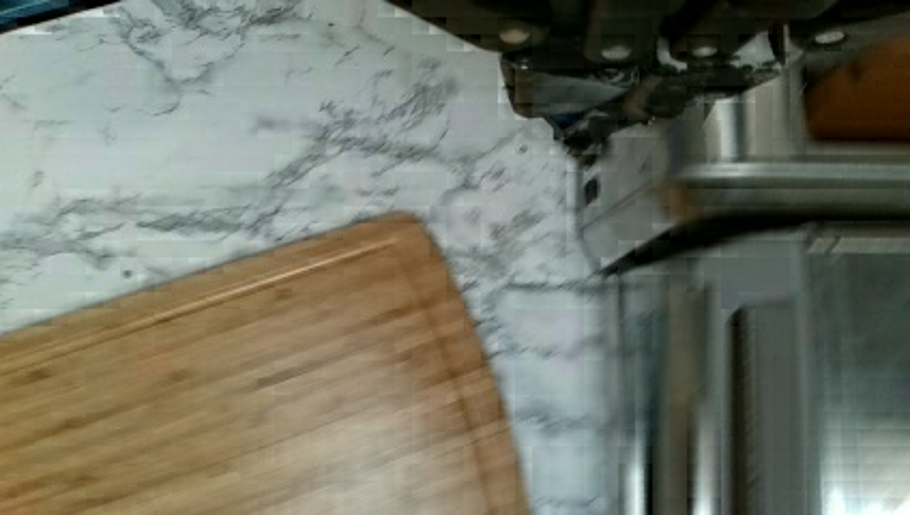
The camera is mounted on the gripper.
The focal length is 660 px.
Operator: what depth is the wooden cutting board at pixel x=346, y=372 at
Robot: 44.5 centimetres
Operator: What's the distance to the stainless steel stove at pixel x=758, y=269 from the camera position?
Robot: 27.6 centimetres
